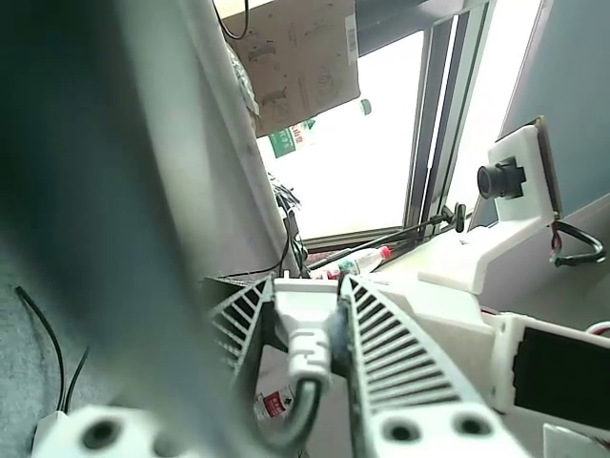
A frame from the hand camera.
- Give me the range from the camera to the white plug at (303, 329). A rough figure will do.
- 12 cm
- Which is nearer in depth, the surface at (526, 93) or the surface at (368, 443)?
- The surface at (368, 443)
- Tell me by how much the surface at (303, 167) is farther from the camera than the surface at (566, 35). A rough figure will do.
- 21 cm
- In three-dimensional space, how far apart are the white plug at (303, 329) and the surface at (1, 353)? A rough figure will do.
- 28 cm
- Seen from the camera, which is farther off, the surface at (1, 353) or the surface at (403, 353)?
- The surface at (1, 353)
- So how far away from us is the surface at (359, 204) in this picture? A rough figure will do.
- 124 cm
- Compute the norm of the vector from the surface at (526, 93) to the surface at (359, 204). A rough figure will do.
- 50 cm
